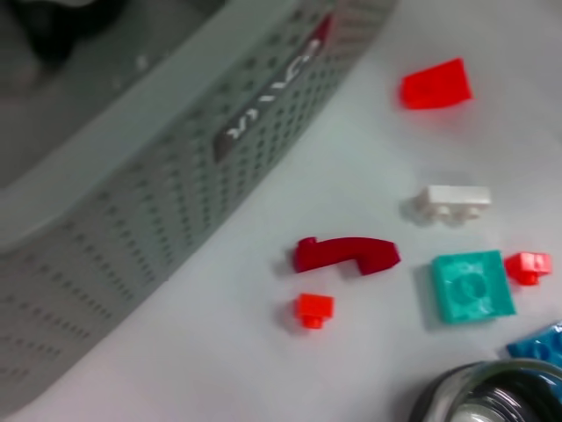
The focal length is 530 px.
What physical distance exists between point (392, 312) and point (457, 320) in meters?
0.030

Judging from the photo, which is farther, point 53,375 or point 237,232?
point 237,232

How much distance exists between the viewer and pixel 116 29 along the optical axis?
283mm

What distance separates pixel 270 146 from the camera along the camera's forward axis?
0.215 metres

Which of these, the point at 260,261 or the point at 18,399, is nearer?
the point at 18,399

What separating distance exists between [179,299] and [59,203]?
0.518 feet

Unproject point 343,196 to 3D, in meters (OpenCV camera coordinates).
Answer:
(0.035, -0.009, 0.273)

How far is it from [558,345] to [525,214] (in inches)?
2.68

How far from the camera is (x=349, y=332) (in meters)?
0.251

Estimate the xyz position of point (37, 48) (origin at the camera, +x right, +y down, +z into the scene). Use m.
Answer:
(-0.120, -0.084, 0.274)

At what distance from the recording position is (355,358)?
24.8 cm

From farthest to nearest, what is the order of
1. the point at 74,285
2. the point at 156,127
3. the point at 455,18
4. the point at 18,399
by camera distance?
the point at 455,18 > the point at 18,399 > the point at 74,285 > the point at 156,127

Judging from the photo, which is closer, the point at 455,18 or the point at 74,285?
the point at 74,285

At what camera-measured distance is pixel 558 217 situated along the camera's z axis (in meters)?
0.283

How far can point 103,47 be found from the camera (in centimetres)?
27.9

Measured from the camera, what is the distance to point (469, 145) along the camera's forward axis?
0.955 ft

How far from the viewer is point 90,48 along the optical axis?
0.278 metres

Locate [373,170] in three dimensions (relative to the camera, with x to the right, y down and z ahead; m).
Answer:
(0.051, -0.023, 0.280)

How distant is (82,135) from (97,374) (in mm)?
163

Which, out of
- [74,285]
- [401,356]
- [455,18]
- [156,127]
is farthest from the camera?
[455,18]

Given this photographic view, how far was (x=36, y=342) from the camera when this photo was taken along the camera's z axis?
0.162 metres

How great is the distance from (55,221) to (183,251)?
0.408 ft
